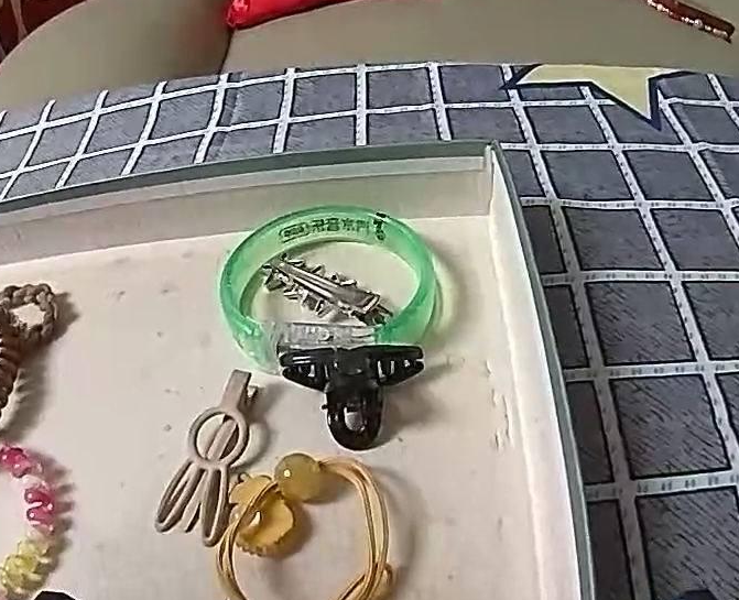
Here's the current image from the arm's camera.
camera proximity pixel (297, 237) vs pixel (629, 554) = Pixel (629, 554).
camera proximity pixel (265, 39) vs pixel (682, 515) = Pixel (682, 515).
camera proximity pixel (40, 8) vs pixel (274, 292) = Pixel (274, 292).
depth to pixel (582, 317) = 22.9 cm.
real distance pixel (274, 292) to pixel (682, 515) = 15.6 cm.
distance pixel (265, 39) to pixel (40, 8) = 51.0 cm.
